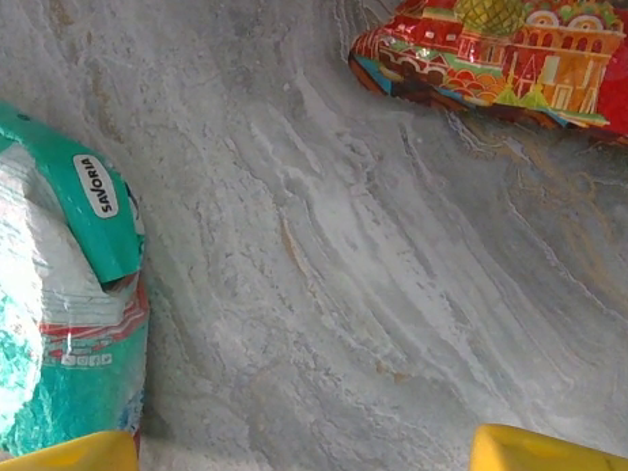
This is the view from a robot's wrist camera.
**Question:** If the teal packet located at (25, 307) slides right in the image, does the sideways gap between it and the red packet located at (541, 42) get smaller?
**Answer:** Yes

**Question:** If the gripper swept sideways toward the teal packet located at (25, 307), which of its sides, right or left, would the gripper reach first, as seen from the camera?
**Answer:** Right

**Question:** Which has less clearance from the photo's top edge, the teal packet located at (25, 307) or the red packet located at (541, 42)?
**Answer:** The red packet

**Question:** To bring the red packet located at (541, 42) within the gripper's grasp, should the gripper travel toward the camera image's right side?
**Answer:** Yes

